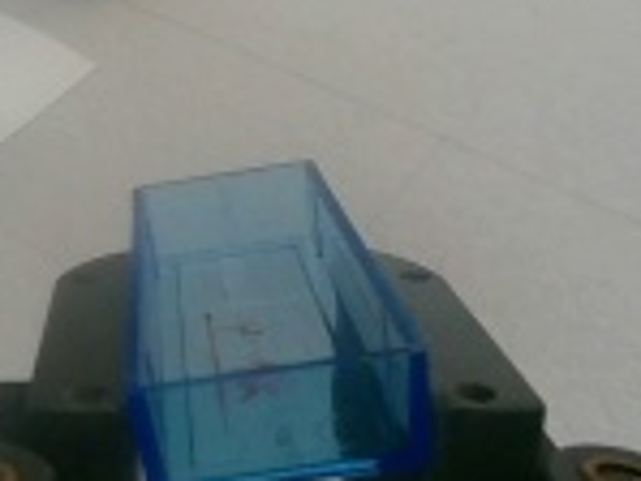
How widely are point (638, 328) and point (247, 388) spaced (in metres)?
0.165

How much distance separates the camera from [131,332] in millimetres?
86

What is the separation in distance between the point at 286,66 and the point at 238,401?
0.214m

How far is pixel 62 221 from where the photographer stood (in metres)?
0.244

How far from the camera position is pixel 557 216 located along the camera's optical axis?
0.244 metres

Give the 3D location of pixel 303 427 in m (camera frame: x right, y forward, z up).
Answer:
(-0.002, 0.078, -0.016)

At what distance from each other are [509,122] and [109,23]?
127 millimetres

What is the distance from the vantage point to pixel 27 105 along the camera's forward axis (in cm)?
27.2

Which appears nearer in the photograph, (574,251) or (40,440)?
(40,440)

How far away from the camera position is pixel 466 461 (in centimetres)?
7.6

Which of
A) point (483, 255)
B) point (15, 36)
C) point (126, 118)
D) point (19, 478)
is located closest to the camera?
point (19, 478)

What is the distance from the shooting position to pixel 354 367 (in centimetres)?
8.0

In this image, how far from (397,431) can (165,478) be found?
0.064ft

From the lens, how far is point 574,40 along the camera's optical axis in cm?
28.6

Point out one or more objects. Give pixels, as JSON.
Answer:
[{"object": "stamp cap", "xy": [273, 328]}]

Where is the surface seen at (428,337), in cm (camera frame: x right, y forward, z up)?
(0.9, 8.7, -0.9)

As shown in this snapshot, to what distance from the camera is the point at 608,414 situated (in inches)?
8.24
